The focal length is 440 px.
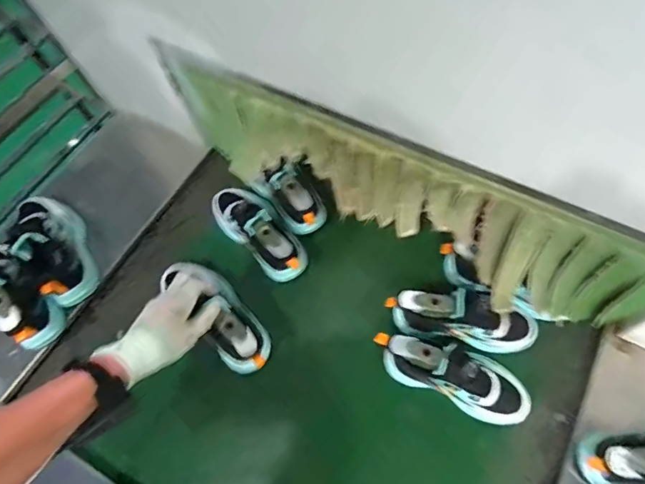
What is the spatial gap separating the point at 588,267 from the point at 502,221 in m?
0.131

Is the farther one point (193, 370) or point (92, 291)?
point (92, 291)

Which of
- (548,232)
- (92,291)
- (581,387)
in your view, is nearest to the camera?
(548,232)

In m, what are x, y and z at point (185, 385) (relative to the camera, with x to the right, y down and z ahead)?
(-0.201, 0.213, 0.666)

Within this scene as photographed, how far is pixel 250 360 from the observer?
67.7cm

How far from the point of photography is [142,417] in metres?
0.635

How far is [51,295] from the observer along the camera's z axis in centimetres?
72.2

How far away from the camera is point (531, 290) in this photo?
643mm

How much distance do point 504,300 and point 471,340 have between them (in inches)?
3.07

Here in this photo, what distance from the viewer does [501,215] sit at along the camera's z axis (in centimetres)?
58.3

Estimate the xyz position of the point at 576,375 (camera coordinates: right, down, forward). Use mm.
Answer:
(391, 206, 650)

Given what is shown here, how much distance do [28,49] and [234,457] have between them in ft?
2.755

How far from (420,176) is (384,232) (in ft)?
0.539

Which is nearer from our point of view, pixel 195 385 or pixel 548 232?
pixel 548 232

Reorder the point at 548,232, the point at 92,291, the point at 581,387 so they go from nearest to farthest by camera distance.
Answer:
the point at 548,232 < the point at 581,387 < the point at 92,291

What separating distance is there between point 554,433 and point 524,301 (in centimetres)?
19.7

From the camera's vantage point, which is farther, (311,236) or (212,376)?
(311,236)

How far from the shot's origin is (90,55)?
1.030 metres

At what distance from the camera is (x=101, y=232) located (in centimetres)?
85.7

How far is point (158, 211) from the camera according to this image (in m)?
0.852

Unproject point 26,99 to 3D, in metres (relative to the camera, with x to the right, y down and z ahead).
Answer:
(-0.556, -0.269, 0.869)

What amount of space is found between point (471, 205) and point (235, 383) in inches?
17.76

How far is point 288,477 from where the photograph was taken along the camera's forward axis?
0.678 metres
